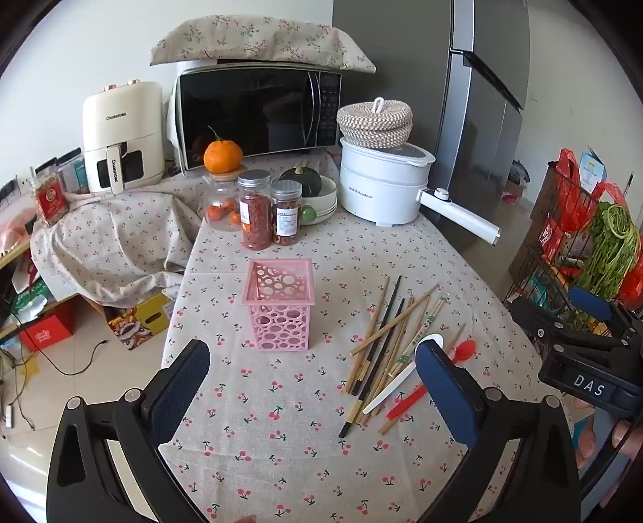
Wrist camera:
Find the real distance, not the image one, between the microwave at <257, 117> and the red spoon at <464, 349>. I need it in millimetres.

673 millimetres

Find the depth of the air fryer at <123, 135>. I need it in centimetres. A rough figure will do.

39 centimetres

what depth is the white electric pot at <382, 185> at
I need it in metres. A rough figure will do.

0.50 metres

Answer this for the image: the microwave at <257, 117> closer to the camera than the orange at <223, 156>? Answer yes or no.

No

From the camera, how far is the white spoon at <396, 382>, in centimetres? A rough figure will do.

27 centimetres

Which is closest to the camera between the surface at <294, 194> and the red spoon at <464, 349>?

The red spoon at <464, 349>

